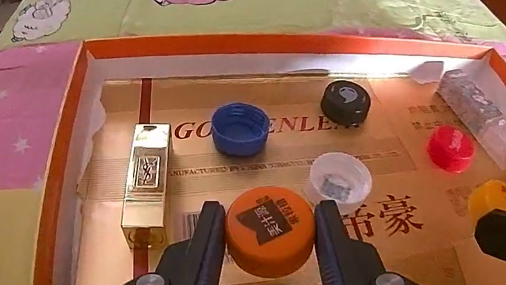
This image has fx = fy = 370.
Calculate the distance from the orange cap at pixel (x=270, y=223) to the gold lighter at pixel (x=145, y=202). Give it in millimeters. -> roughly 59 mm
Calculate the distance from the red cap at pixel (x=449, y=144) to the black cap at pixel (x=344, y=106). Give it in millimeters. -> roughly 68 mm
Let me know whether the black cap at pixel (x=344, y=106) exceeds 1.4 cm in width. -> yep
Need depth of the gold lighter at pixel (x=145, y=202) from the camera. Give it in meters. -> roughly 0.145 m
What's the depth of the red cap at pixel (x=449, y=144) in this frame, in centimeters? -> roughly 20.3 cm
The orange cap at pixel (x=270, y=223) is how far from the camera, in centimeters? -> roughly 11.5 cm
